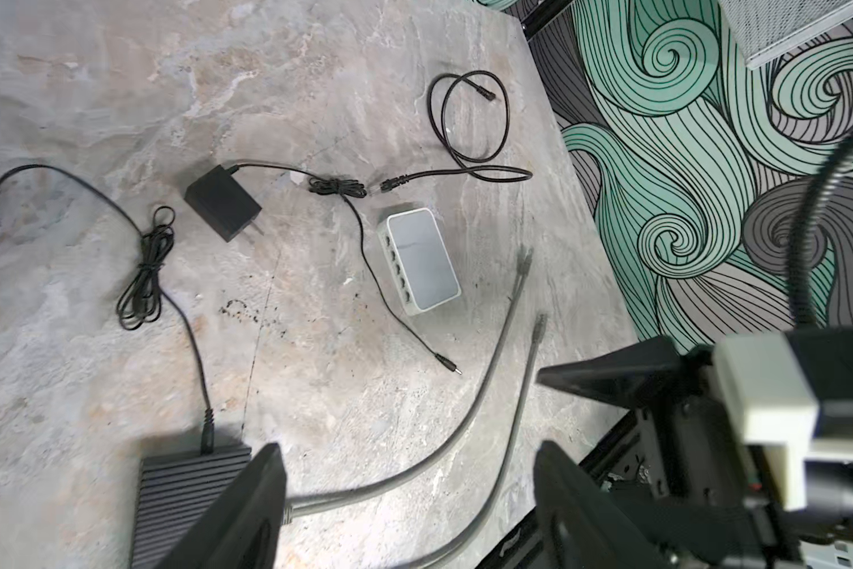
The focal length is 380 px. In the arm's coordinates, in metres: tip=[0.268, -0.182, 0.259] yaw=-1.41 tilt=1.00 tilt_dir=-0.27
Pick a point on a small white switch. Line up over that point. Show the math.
Small white switch: pixel (418, 261)
Going straight down, the gripper lands at: (221, 432)
Offset right in the image: about 0.170 m
Offset up in the image: about 0.155 m
Image right, in the arm's axes = (cos(yaw), sin(yaw)) = (cos(-1.41), sin(-1.41)) = (0.160, -0.987)
Image up, in the arm's axes = (-sin(yaw), cos(yaw)) = (0.987, 0.160)
Move = offset right * image right + offset up * image up = 0.170 * (0.160, -0.987) + 0.155 * (0.987, 0.160) = (0.180, -0.143) m
New position = tip + move = (0.268, -0.182) + (0.180, -0.143) = (0.448, -0.325) m
Length of the move = sqrt(0.180^2 + (-0.143)^2) = 0.230 m
Lined up already (within 0.02 m)? 0.230 >= 0.02, so no
